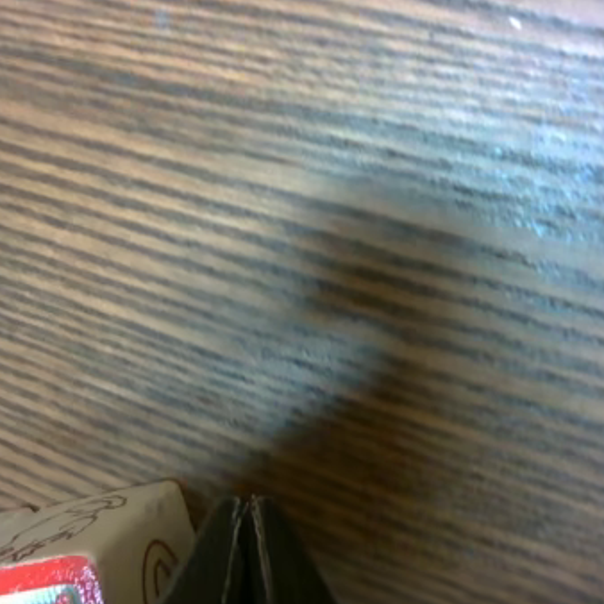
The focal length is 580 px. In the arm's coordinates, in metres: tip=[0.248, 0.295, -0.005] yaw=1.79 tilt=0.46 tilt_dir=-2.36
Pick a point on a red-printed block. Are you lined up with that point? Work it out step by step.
Red-printed block: pixel (33, 603)
Where the gripper would land: (243, 522)
Gap right in the picture: about -0.020 m
Gap up in the picture: about -0.001 m
Picture right, in the arm's axes = (cos(yaw), sin(yaw)) = (cos(1.79), sin(1.79)) = (-0.217, 0.976)
Picture up, in the arm's axes = (-sin(yaw), cos(yaw)) = (-0.976, -0.217)
Move = gap right * picture right + gap up * picture up = -0.020 * (-0.217, 0.976) + (-0.001) * (-0.976, -0.217) = (0.005, -0.019) m
New position = tip + move = (0.248, 0.295) + (0.005, -0.019) = (0.253, 0.276) m
Distance to move = sqrt(0.005^2 + (-0.019)^2) = 0.01965 m
Lined up (within 0.02 m)? 0.01965 < 0.02, so yes
